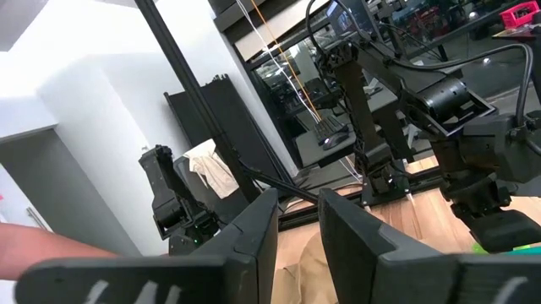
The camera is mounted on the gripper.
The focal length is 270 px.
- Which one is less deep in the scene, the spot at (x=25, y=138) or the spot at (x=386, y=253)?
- That's the spot at (x=386, y=253).
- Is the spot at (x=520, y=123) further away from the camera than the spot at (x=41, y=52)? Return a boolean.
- False
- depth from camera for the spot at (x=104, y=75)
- Depth: 2.95 meters.
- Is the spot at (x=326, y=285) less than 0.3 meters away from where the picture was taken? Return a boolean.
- False
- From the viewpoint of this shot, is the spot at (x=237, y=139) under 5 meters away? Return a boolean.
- True
